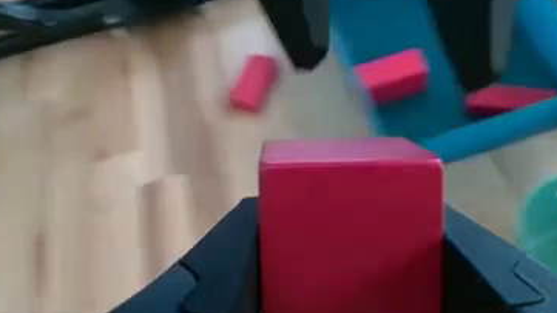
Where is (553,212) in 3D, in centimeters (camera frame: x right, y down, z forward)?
(20.1, 4.0, 36.2)

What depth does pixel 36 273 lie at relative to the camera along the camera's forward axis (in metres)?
0.446

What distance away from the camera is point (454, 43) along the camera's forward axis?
0.118 m

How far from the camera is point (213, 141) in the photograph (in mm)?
486

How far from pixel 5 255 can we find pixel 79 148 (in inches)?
4.65

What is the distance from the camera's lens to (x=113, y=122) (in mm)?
518

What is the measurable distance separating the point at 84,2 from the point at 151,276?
1.189 ft

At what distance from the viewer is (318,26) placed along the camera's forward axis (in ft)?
0.377

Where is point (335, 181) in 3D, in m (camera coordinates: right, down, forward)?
(0.010, 0.004, 0.084)

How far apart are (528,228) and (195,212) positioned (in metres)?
0.271

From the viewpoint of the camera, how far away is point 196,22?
57.3 cm

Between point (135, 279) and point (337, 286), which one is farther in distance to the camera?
point (135, 279)

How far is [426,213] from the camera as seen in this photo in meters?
0.084

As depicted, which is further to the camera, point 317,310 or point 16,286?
point 16,286

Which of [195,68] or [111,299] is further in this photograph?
[195,68]

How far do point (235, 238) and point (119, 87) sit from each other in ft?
1.615

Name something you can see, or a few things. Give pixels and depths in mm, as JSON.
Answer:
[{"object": "red cube", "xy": [349, 232], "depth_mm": 85}]

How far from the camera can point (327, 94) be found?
0.492m
